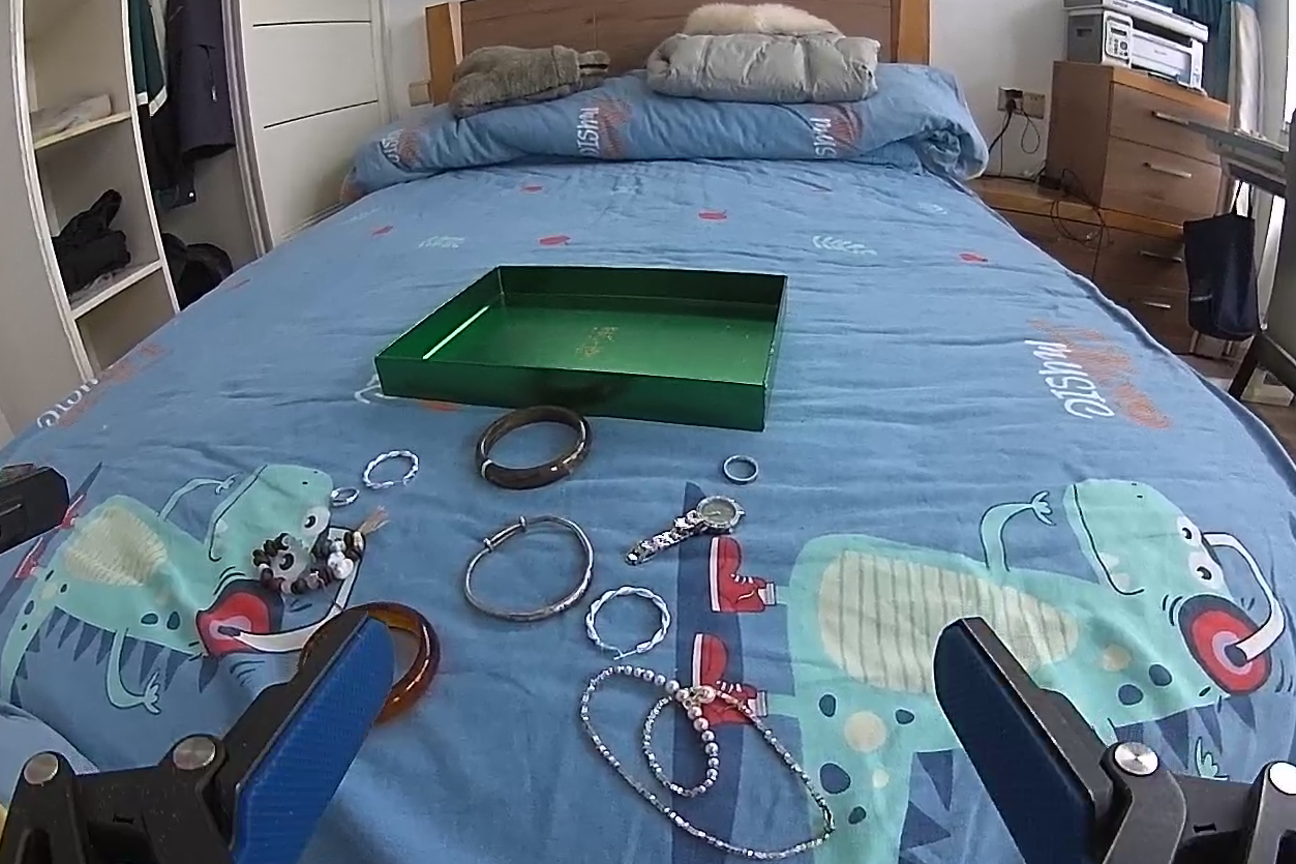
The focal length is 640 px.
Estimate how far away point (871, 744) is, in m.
0.23
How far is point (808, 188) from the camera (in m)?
1.13
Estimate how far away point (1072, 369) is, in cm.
48.5
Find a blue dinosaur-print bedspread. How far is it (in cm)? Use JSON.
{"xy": [961, 368], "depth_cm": 49.3}
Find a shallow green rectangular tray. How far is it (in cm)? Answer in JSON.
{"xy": [583, 348], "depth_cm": 52.7}
